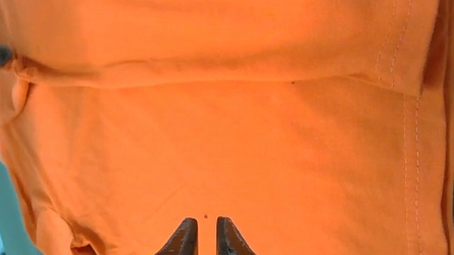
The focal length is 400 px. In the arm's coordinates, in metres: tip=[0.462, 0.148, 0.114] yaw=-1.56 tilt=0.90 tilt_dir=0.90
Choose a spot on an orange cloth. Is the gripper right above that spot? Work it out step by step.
Orange cloth: pixel (284, 51)
Where the gripper would land: (330, 166)
Offset right in the image ≈ -0.029 m
Offset up in the image ≈ 0.057 m
Image right, in the arm's axes = (cos(yaw), sin(yaw)) = (cos(-1.56), sin(-1.56)) = (0.011, -1.000)
Image up, in the arm's axes = (-sin(yaw), cos(yaw)) = (1.000, 0.011)
Move = offset right × image right + offset up × image up = -0.029 × (0.011, -1.000) + 0.057 × (1.000, 0.011) = (0.057, 0.030) m
Goal = tip + move = (0.462, 0.148) + (0.057, 0.030) = (0.519, 0.178) m
Distance to move = √(0.057² + 0.030²) = 0.064 m
Lined up (within 0.02 m)? 0.064 ≥ 0.02, so no
